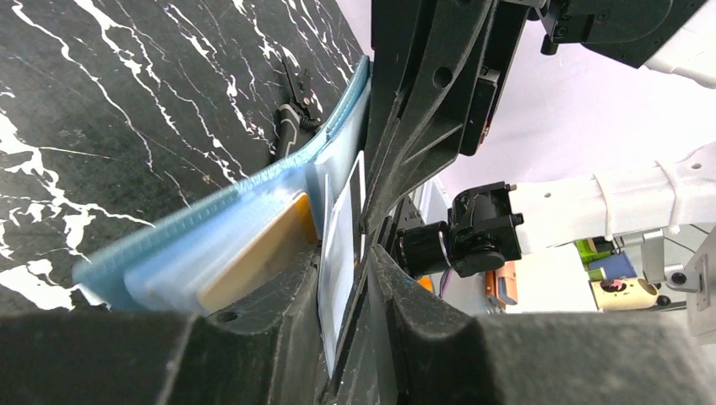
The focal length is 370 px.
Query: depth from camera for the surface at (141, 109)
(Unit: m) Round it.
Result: 0.22
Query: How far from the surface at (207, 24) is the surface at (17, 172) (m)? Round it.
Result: 0.19
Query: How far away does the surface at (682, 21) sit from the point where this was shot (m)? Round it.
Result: 0.20
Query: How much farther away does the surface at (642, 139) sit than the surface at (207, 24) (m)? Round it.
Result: 0.29
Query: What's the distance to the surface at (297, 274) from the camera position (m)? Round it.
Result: 0.10
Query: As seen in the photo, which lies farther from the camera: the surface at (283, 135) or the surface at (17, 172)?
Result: surface at (283, 135)
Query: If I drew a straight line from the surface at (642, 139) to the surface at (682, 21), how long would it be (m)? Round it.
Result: 0.49
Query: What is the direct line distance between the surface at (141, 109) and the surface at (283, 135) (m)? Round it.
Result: 0.12
